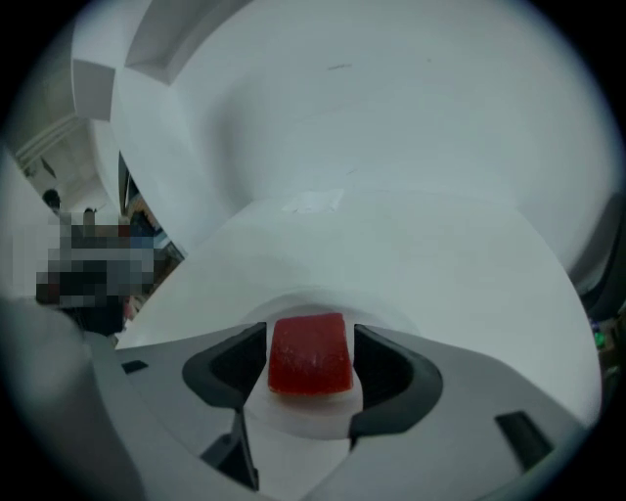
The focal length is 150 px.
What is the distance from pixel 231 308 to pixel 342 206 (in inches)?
10.67

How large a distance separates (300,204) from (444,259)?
1.017 feet

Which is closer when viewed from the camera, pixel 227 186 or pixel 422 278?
pixel 422 278

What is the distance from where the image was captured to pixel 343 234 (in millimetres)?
235

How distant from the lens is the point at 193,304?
0.196 metres

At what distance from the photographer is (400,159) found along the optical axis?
0.837 ft

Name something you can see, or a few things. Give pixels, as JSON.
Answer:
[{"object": "plate", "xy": [298, 413]}]

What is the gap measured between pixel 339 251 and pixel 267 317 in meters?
0.129

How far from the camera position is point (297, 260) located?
21.6 cm

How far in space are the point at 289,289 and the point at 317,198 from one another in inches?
9.91

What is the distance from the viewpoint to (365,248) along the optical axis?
0.203 metres

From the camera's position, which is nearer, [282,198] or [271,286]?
[271,286]

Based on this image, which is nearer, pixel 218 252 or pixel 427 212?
pixel 427 212

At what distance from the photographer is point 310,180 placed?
1.223 ft

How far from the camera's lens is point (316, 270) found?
0.194m

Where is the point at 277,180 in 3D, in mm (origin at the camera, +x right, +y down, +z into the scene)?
(-103, -211, 410)

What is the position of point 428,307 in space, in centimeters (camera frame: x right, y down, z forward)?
(11.9, 5.7, 12.2)

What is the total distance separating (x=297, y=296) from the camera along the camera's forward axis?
170mm
